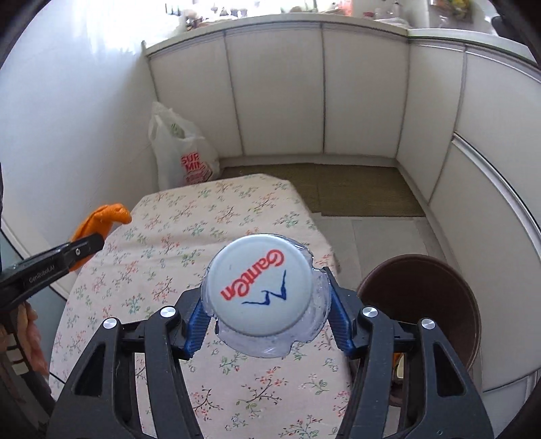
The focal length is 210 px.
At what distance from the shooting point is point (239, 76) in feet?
2.43

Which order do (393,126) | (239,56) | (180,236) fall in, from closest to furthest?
(180,236) → (239,56) → (393,126)

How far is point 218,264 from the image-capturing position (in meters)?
0.09

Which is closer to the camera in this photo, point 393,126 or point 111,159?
point 111,159

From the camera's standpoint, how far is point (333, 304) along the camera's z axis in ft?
0.29

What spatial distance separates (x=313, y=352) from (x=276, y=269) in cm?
23.4

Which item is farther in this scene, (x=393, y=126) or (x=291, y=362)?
(x=393, y=126)

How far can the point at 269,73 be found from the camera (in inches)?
28.61

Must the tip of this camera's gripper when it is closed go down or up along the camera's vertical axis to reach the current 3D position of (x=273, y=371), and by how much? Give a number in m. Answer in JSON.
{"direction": "down", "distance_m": 0.169}

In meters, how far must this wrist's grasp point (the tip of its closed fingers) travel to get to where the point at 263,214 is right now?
0.33

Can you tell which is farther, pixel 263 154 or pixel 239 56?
pixel 263 154

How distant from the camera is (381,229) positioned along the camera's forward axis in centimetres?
71.8

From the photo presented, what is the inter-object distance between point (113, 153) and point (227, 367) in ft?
2.63

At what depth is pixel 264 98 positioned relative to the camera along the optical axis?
2.658 feet

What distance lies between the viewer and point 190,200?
20.44 inches

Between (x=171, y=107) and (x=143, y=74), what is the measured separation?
24.3 cm

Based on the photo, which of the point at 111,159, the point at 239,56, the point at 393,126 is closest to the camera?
the point at 111,159

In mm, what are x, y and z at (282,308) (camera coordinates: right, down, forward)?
(4, 34, 76)

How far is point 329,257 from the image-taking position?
1.196ft

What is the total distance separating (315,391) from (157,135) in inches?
38.26

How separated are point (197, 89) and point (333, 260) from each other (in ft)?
3.01

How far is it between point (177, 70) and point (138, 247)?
0.82 meters

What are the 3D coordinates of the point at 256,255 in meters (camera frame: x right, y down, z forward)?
(-0.006, 0.015, 0.089)

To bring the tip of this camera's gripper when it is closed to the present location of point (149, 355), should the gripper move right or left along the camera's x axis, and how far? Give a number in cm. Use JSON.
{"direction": "left", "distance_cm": 4.1}

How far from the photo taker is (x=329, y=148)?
96.3cm

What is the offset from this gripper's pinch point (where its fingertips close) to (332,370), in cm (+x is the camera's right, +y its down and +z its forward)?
(8.3, 16.8, 9.0)

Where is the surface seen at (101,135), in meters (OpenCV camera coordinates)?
(-0.617, -0.310, 0.523)
